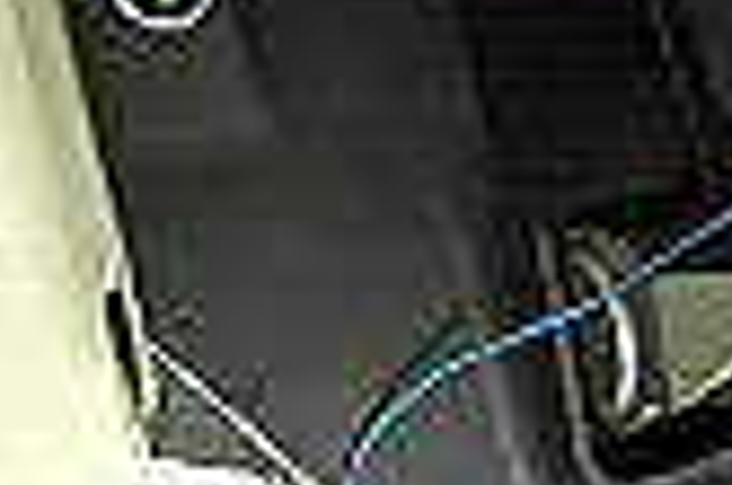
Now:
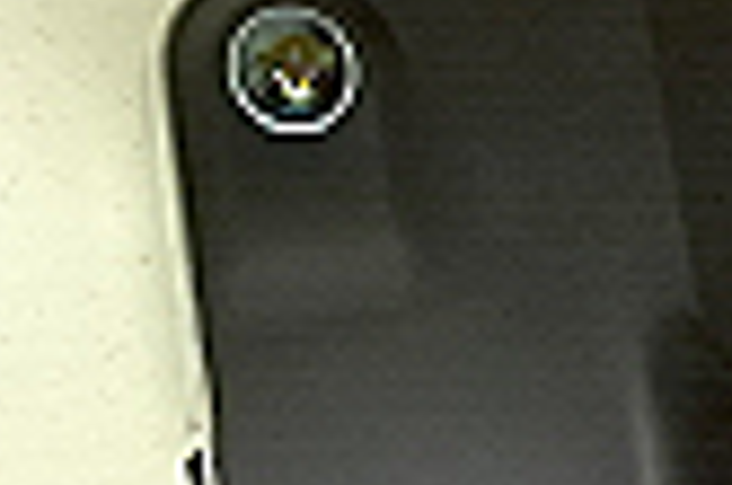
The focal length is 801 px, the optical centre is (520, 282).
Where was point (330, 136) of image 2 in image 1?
[197, 30]
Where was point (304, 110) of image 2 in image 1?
[173, 8]
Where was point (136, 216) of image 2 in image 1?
[5, 135]
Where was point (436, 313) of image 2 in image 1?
[293, 165]
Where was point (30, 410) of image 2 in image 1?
out of view
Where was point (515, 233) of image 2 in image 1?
[349, 103]
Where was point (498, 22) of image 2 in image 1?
out of view
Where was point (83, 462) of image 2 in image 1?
out of view
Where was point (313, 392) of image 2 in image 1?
[203, 228]
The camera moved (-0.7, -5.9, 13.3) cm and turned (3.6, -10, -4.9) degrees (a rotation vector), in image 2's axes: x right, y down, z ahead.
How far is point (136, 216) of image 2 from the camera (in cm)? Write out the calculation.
Match in image 1: (5, 135)
Lens distortion: small
With the camera's turn undone = (5, 135) rotated by (-3.6, 10, 4.9) degrees = (199, 163)
Disparity in x = 199 - 136 = 63 px
Pixels from centre = 199 - 520 = -321 px
Depth = (focal length * move right - pixels from centre * move ahead) / disparity = (801 * (-0.7) - (-321) * 13.3) / 63 = (-560.7 - (-4269.3)) / 63 = 3708.6 / 63 = 58.9 cm
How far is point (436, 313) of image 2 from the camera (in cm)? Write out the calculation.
Match in image 1: (293, 165)
Lens distortion: small
With the camera's turn undone = (293, 165) rotated by (-3.6, 10, 4.9) degrees = (447, 207)
Disparity in y = 207 - 313 = -106 px
Pixels from centre = 207 - 282 = -75 px
Depth = (focal length * move down - pixels from centre * move ahead) / disparity = (801 * (-5.9) - (-75) * 13.3) / (-106) = (-4725.9 - (-997.5)) / (-106) = -3728.4 / (-106) = 35.2 cm
